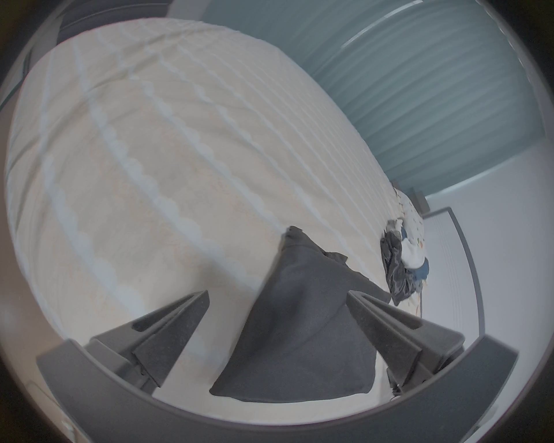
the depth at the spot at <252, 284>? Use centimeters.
15 centimeters
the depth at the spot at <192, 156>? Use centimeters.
15 centimeters
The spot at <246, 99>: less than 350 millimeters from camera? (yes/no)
yes
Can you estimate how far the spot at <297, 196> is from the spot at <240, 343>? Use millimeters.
201 millimeters
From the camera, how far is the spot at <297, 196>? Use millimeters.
230 millimeters
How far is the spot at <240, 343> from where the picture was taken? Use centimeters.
11 centimeters
